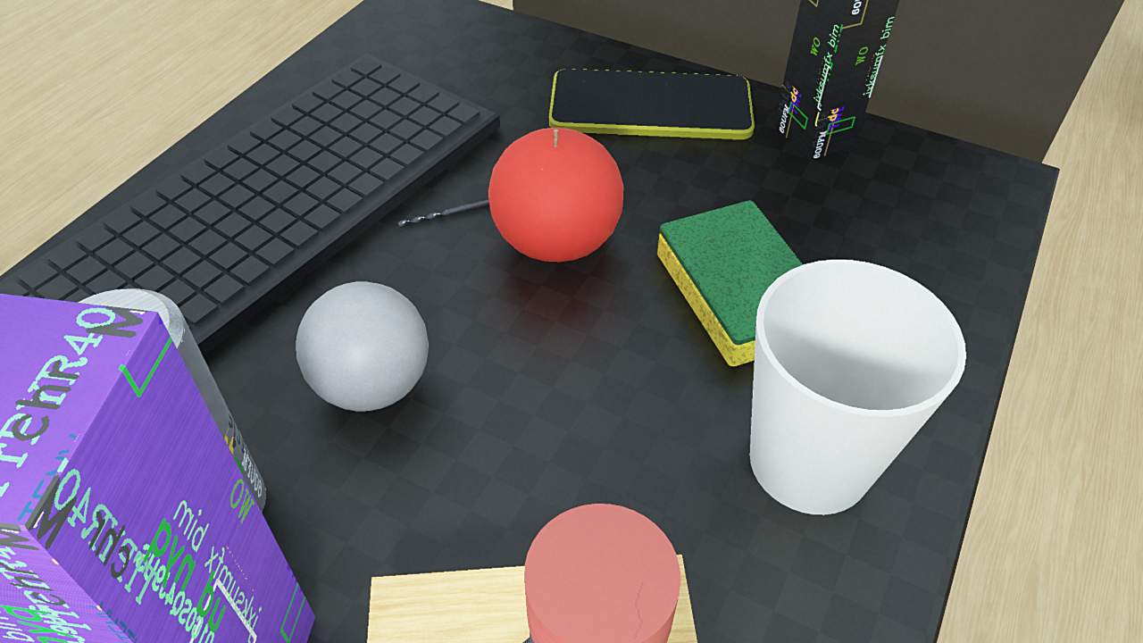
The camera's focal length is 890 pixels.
Q: Which one's nearer, the phone near [652, 104] or the cup near [849, 362]?
A: cup
Q: Need depth of the sponge near [726, 271] from the camera. I need it in centimetres. A rough figure will do. Digits only.
A: 51
Q: Depth to pixel [376, 291], please. I need it in centimetres. A rough figure will do. Digits only.
A: 45
